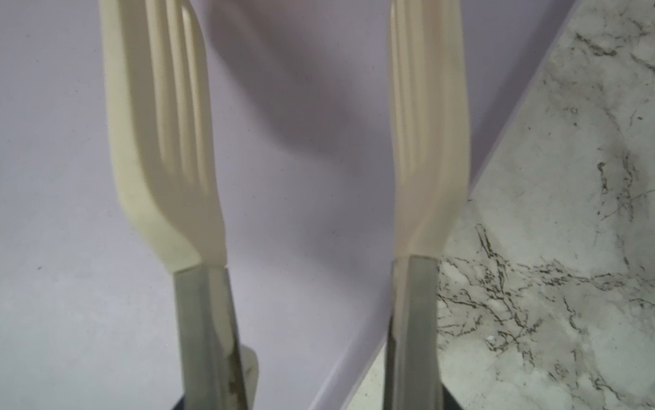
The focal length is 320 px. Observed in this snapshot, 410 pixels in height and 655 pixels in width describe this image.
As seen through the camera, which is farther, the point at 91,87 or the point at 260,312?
the point at 260,312

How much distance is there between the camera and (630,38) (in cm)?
17.7

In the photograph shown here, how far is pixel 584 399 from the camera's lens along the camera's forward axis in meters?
0.22

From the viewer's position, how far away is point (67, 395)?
132 millimetres

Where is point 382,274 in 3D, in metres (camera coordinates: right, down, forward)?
(0.027, 0.032, 0.159)

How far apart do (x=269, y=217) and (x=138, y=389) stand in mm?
90

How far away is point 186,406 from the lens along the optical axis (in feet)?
0.22

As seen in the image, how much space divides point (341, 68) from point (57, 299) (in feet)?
0.48

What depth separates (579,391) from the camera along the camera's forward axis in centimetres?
21.6

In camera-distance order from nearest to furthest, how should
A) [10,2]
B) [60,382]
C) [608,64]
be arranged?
[10,2] → [60,382] → [608,64]

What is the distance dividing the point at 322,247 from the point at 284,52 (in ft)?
0.27

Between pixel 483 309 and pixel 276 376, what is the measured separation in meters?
0.12

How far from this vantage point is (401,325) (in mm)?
74

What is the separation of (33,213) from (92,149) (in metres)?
0.03

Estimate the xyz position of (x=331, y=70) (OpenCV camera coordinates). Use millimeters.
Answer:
(1, -55, 135)

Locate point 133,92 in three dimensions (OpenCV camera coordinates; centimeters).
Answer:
(-4.0, -2.2, 6.3)

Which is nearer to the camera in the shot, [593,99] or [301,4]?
[301,4]

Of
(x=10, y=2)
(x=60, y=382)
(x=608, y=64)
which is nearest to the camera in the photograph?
(x=10, y=2)

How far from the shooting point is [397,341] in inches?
2.91

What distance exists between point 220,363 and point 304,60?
110 mm

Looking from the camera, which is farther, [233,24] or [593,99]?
[593,99]

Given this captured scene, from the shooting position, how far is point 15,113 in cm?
11.0

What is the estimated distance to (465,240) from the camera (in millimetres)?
172
